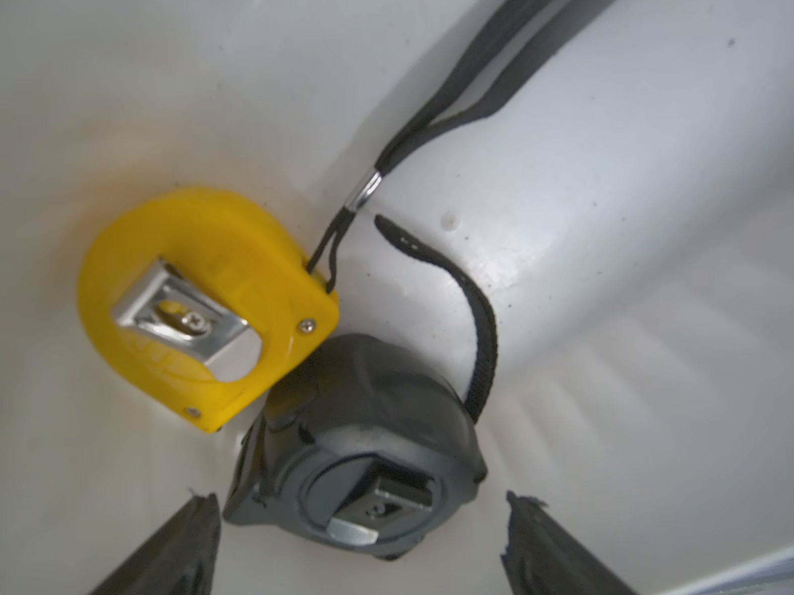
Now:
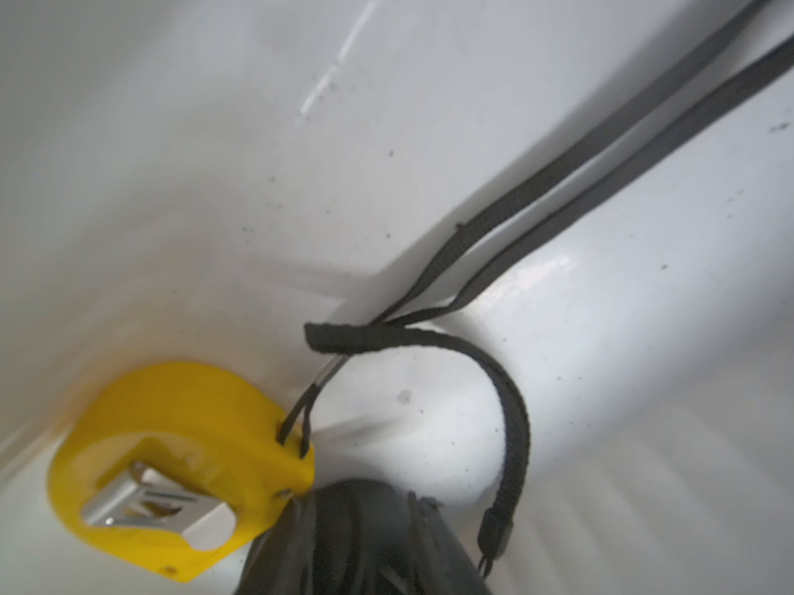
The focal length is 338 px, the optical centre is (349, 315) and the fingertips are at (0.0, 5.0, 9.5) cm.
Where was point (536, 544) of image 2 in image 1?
[527, 425]
